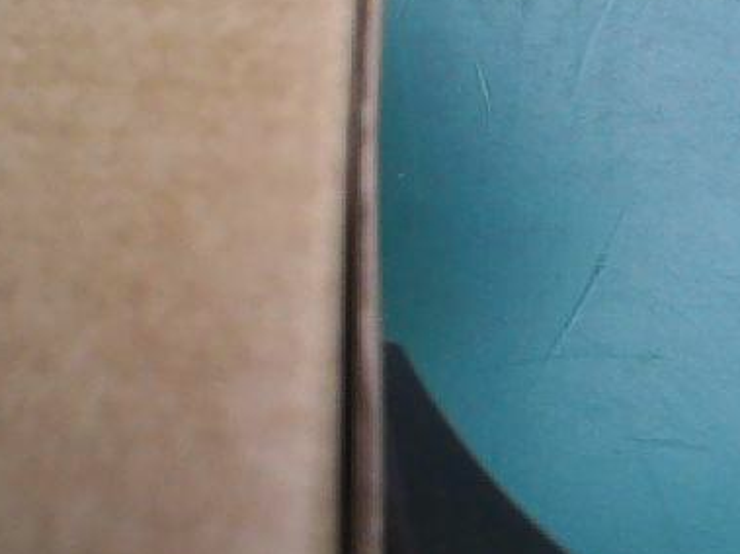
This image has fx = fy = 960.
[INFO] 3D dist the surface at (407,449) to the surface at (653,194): 0.16 meters.
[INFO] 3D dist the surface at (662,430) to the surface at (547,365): 0.03 meters.
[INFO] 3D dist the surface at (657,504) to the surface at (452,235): 0.08 meters.
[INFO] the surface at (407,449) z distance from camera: 0.09 meters.
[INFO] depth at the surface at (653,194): 0.24 meters.
